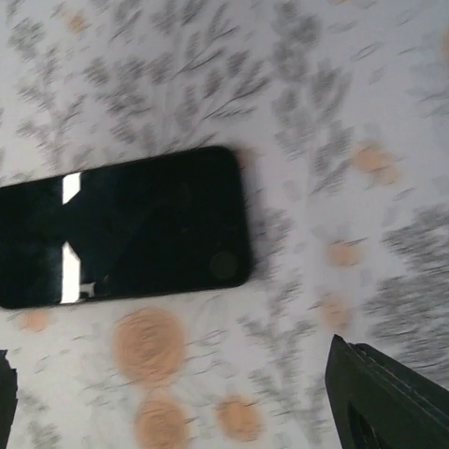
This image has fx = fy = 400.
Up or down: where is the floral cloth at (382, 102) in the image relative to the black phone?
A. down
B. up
B.

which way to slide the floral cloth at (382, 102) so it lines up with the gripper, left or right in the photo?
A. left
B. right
A.

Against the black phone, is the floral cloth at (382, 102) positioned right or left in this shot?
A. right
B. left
A.

